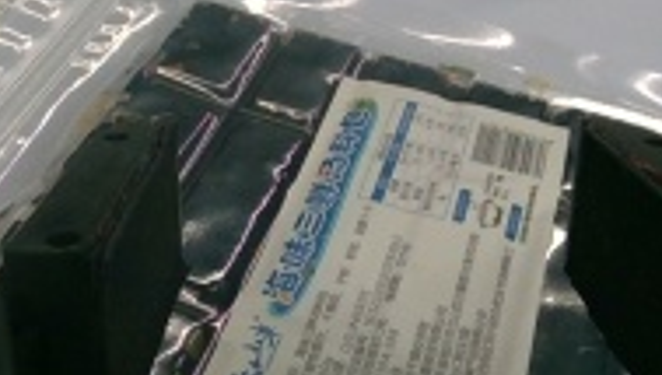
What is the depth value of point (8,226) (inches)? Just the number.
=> 7.6
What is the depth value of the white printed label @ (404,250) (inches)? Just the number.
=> 6.8
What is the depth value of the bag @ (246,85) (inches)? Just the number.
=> 8.2
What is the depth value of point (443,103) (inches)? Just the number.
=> 8.0
